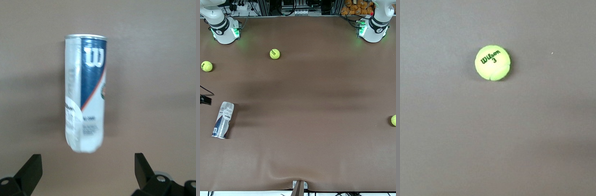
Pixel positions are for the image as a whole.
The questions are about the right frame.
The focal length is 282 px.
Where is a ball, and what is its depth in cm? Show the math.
Location: (492, 64)
Opposite edges: (474, 63), (510, 63)
Size in pixels = 510 - 474 = 36 px
Physical size ~ 7.0 cm
Distance from the camera = focal length * physical size / size in pixels = 282 * 7.0 / 36 = 54.8 cm
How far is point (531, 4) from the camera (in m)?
0.569
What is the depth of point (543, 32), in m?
0.579
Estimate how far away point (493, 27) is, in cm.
57.8
